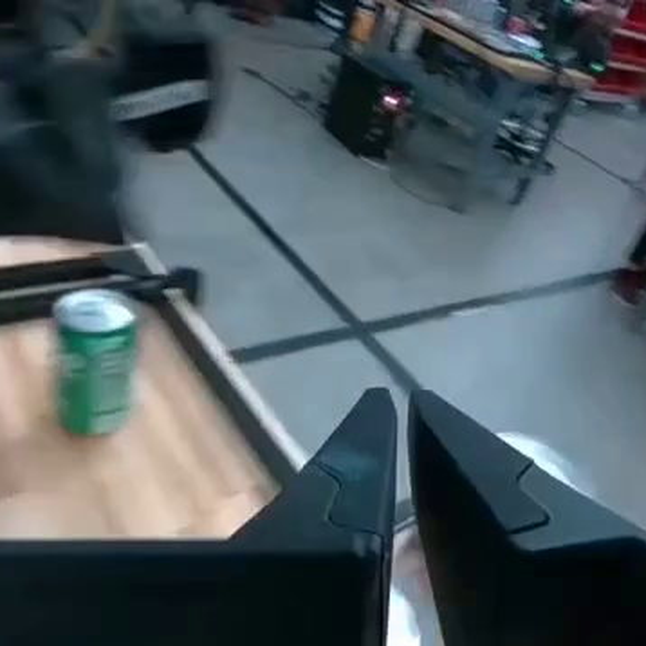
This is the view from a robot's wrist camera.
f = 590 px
1. Hey, how wide's the green can?
About 5.7 cm
2. What is the true length of the green can, not its size in pixels?
About 12.4 cm
3. In this picture, how far from the camera is the green can?
About 45.2 cm
